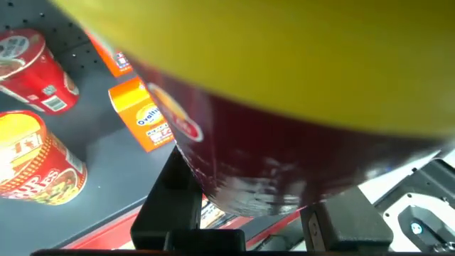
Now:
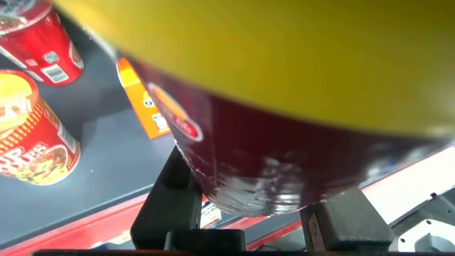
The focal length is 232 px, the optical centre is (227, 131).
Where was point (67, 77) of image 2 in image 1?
[65, 105]
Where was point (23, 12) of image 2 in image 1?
[20, 54]
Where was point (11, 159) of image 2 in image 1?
[31, 186]
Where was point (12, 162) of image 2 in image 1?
[32, 189]
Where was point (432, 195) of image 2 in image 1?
[413, 170]
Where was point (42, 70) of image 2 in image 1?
[42, 102]
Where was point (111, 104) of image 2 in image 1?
[109, 124]
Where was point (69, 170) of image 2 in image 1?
[79, 188]
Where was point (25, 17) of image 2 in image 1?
[22, 59]
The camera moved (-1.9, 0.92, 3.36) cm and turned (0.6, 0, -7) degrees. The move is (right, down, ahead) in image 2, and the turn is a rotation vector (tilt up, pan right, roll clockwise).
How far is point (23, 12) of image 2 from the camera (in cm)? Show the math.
Match in image 1: (20, 54)
Lens distortion: too large to triangulate
Depth by eye ≈ 26.5 cm
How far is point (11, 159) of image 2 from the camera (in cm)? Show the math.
Match in image 1: (31, 186)
Lens distortion: too large to triangulate
Depth by eye ≈ 19.8 cm
